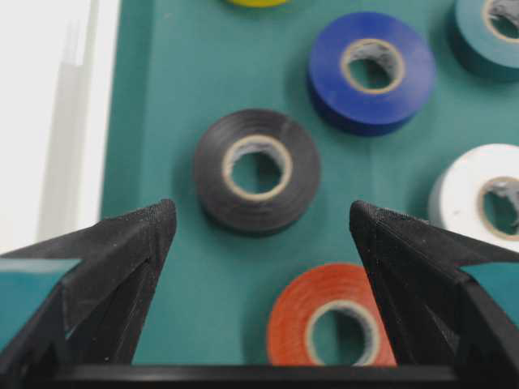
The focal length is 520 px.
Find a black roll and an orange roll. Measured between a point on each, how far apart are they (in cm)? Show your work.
Black roll: pixel (214, 174), depth ≈ 28.0 cm
Orange roll: pixel (292, 323), depth ≈ 25.9 cm
Difference in the image plane ≈ 8.5 cm
Depth difference = 28.0 - 25.9 = 2.1 cm
Total distance = sqrt(difference in the image plane^2 + depth difference^2) = sqrt(8.5^2 + 2.1^2) = 8.8 cm
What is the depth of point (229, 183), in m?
0.279
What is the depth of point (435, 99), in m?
0.323
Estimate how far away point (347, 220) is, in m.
0.295
